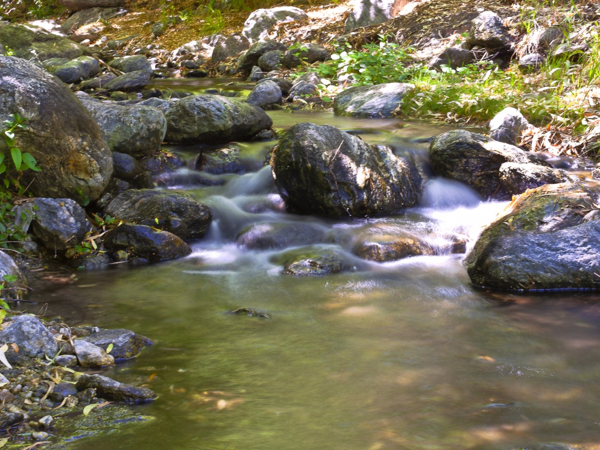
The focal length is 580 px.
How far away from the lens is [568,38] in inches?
315

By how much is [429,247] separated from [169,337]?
94.8 inches

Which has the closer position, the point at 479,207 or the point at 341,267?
the point at 341,267

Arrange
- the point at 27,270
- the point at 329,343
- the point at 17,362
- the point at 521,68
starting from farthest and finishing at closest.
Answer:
the point at 521,68 → the point at 27,270 → the point at 329,343 → the point at 17,362

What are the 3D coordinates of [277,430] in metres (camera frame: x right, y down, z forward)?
(-0.08, 0.78, 2.21)

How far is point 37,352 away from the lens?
267cm

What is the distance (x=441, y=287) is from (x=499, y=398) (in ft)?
5.40

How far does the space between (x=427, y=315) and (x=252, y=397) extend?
140cm

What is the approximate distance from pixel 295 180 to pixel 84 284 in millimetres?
2102

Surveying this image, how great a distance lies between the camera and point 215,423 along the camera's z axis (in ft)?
7.46

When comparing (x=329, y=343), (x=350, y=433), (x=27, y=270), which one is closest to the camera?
(x=350, y=433)

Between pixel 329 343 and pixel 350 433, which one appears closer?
pixel 350 433

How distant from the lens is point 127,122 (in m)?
5.60

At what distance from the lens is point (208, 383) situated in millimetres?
2614

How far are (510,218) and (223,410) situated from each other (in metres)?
2.92

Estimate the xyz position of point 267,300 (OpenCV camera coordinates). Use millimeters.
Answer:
(-210, 492, 3813)

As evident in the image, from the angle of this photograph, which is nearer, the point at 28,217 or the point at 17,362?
the point at 17,362

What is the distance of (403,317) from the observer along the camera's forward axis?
344 cm

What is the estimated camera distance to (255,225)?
17.0ft

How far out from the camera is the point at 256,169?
6299mm

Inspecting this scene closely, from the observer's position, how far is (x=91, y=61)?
11125 mm

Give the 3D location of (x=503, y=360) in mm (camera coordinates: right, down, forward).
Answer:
(984, 653, 2808)

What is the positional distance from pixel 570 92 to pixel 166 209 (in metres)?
5.00
